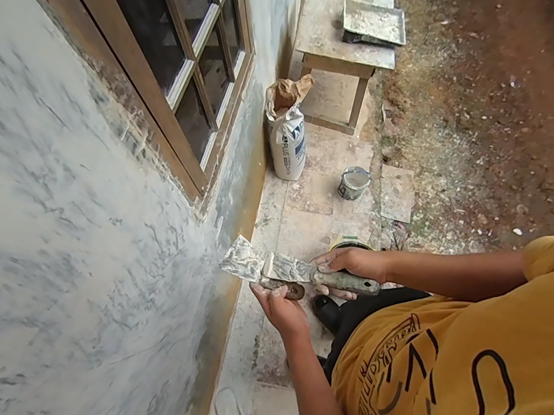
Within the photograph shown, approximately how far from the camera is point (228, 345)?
1311 mm

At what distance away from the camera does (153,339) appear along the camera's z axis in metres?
0.570

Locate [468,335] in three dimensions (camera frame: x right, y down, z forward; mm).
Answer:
(198, 132, 272)

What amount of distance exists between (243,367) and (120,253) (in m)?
1.107

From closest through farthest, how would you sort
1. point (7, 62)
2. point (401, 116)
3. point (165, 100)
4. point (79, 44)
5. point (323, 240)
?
point (7, 62)
point (79, 44)
point (165, 100)
point (323, 240)
point (401, 116)

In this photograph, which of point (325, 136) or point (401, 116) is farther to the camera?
point (401, 116)

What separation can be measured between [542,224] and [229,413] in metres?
2.218

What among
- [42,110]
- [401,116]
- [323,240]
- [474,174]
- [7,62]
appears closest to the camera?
[7,62]

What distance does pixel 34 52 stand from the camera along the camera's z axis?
10.01 inches

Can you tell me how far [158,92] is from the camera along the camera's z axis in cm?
47.0

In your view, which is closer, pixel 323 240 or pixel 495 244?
pixel 323 240

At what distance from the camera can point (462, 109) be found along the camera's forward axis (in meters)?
2.149

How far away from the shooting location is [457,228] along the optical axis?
5.707 ft

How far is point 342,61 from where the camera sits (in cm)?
144.2

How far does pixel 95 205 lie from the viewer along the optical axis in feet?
1.169

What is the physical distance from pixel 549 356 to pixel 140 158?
0.532m

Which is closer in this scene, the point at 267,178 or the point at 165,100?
the point at 165,100

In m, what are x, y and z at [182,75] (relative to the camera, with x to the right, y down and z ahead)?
(-0.197, -0.277, 0.553)

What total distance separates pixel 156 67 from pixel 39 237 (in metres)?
0.331

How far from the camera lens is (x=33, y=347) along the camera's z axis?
0.977 feet

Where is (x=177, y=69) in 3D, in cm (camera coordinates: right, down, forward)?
(-20.5, -28.4, 54.5)

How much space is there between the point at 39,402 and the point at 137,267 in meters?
0.207

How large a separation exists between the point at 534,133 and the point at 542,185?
1.628 ft
